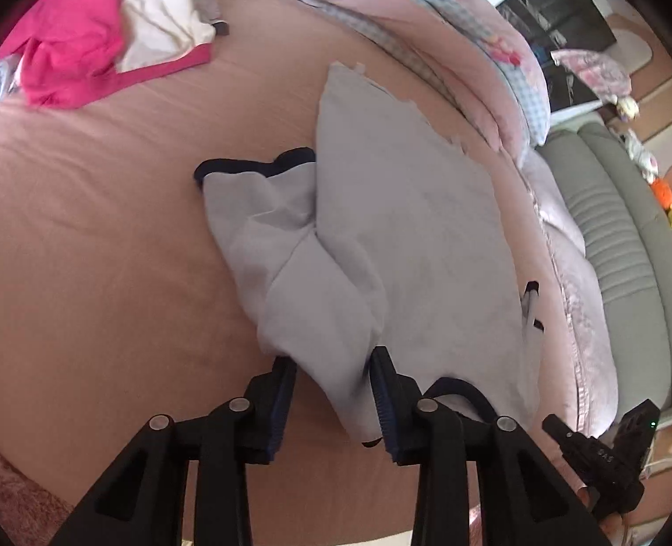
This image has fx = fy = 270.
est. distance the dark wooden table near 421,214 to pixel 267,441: Not visible.
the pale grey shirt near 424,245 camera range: 9.1 inches.
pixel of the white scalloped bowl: Not in the image.
